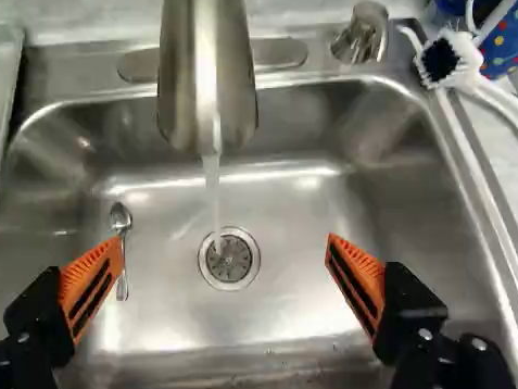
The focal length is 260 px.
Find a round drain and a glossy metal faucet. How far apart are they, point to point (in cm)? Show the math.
Round drain: at (231, 268), depth ≈ 47.5 cm
Glossy metal faucet: at (207, 105), depth ≈ 11.3 cm
Gap in the image plane ≈ 19.6 cm
Depth gap = 47.5 − 11.3 = 36.2 cm
Distance = √(gap in the image plane² + depth gap²) = √(19.6² + 36.2²) = 41.2 cm
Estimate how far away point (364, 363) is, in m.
0.385
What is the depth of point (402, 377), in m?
0.088
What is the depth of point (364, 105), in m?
0.378
